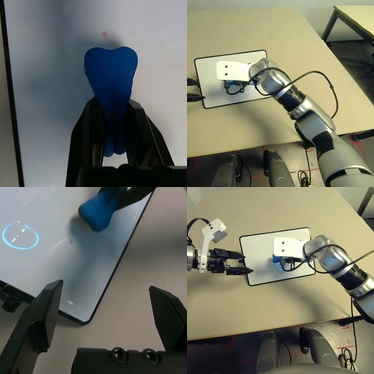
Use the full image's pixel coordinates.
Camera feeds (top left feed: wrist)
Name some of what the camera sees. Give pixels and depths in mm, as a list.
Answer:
- blue eraser (111, 71): 128 mm

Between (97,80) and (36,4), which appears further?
(36,4)

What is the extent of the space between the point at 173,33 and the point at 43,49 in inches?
5.17

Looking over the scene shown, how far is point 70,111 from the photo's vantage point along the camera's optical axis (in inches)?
7.27

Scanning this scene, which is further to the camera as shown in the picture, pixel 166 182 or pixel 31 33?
pixel 31 33

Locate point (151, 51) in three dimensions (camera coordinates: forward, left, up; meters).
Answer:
(0.177, -0.058, 0.042)

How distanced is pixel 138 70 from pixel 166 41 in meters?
0.040

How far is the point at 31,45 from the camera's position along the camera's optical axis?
18.3cm

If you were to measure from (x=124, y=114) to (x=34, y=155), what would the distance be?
11.4cm

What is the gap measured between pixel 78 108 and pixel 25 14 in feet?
0.345

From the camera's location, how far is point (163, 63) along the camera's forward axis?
17.7 centimetres

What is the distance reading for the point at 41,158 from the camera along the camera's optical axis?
189 millimetres

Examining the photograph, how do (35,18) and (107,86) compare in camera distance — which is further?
(35,18)

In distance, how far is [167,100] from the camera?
0.586 feet

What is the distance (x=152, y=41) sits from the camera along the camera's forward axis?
17.6cm

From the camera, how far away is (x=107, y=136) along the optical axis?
0.412ft

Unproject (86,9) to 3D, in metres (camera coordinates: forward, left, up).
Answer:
(0.178, 0.006, 0.083)

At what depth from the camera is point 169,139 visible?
0.181 m
